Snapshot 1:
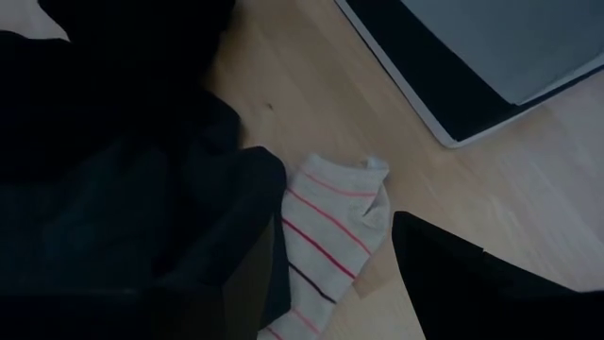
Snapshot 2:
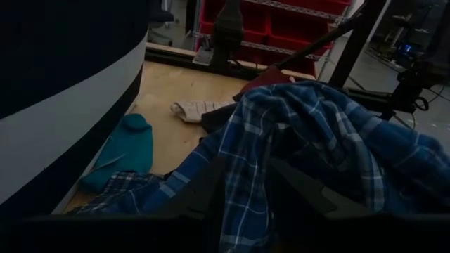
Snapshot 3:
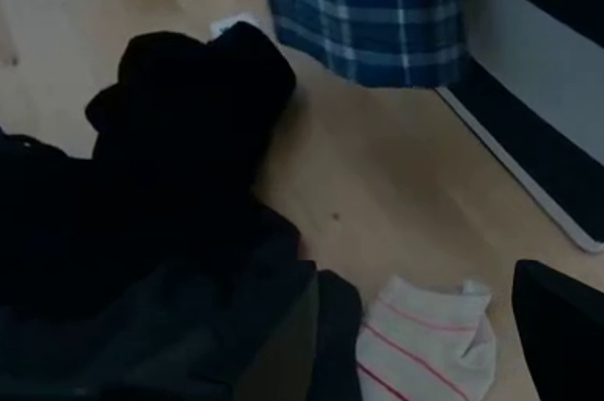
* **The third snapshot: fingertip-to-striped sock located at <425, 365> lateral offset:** 2.1 centimeters to the right
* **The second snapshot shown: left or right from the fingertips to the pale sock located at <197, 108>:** Left
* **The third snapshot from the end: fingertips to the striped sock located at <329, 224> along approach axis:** 9.3 centimeters
